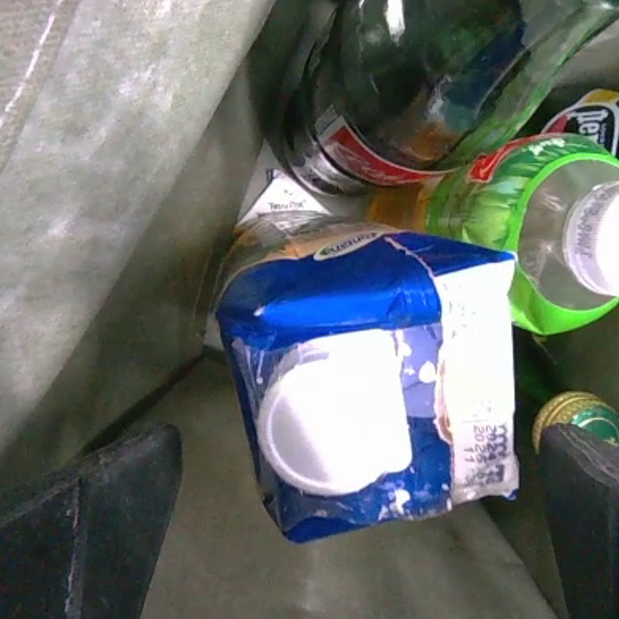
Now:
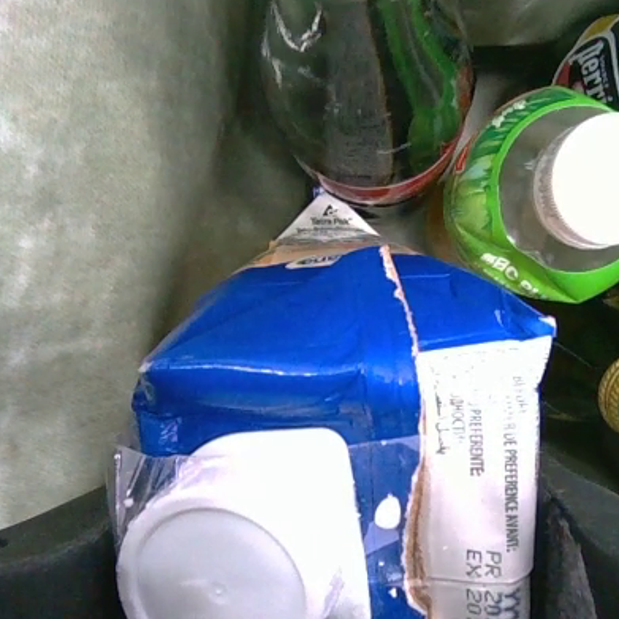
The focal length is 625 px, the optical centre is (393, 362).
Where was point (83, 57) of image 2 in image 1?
out of view
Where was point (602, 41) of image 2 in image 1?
[606, 111]
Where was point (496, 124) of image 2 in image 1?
[534, 151]
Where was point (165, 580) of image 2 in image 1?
moved
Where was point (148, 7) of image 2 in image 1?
out of view
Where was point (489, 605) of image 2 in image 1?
moved
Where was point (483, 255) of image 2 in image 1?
hidden
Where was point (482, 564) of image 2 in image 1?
moved
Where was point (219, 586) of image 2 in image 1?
moved
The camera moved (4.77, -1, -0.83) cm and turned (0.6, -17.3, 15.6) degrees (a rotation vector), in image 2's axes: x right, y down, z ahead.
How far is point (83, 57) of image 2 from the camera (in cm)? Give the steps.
Match in image 1: out of view, so can't triangulate
Depth ≈ 12.3 cm
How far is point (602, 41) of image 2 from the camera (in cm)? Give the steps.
Match in image 1: (606, 111)
Lens distortion: small
Without the rotation = (606, 111) rotated by (-0.6, 17.3, -15.6) degrees = (752, -1)
Disparity in x = 752 − 602 = 150 px
Pixels from centre = 752 − 393 = 359 px
Depth = (focal length × move right − pixels from centre × move ahead) / disparity = (625 × 4.77 − 359 × (-0.83)) / 150 = (2981.25 − (-297.97)) / 150 = 3279.22 / 150 = 21.9 cm
